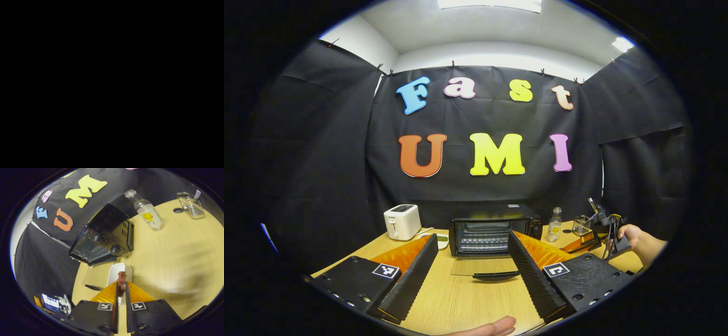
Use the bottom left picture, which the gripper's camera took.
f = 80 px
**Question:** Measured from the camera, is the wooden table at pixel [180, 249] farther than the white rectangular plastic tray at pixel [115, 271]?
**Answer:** no

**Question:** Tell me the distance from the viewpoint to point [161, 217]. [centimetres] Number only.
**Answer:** 24.7

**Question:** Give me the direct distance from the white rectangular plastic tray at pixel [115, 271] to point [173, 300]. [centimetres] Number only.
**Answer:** 20.9

